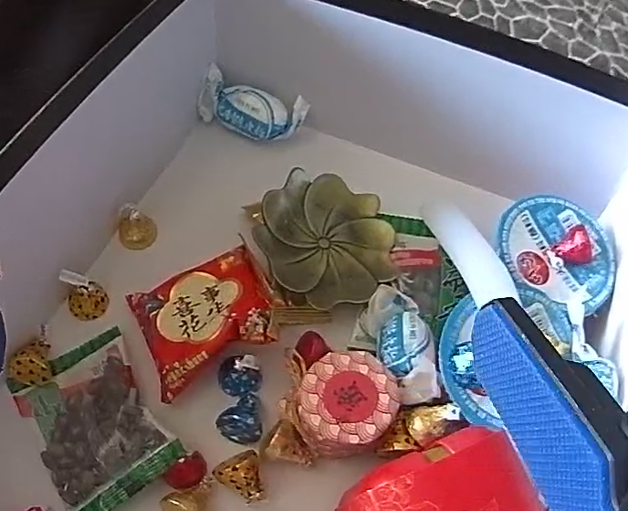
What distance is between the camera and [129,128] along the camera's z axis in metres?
0.279

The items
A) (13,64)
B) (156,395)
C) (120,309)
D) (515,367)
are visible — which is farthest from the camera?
(13,64)

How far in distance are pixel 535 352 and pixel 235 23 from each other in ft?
0.932

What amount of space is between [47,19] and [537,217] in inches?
29.22

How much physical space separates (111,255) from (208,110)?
0.117m

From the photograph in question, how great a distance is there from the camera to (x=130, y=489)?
0.764ft

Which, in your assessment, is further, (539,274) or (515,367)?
(539,274)

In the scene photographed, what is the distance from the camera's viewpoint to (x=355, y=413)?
0.238 metres

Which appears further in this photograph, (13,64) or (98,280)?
(13,64)

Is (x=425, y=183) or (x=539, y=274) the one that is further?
(x=425, y=183)

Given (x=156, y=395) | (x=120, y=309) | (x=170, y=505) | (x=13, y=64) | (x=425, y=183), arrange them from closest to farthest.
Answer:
1. (x=170, y=505)
2. (x=156, y=395)
3. (x=120, y=309)
4. (x=425, y=183)
5. (x=13, y=64)

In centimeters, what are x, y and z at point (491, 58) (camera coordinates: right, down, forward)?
(9.8, -10.0, 27.8)

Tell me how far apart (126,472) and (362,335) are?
135mm

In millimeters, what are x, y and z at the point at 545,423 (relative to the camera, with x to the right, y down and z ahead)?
(40, 31, 90)

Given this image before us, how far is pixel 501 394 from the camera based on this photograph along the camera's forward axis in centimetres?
10.7

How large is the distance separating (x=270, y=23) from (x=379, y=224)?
0.439 feet

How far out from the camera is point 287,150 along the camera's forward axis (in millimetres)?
359

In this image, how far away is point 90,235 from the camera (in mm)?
287

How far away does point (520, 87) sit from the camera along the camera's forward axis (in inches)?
11.18

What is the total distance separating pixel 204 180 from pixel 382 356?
15.9 cm

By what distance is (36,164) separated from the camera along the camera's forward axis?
0.709 feet

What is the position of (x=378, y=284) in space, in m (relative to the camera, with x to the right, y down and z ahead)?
(0.035, 0.016, 0.304)

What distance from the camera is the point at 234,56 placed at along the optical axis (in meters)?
0.338
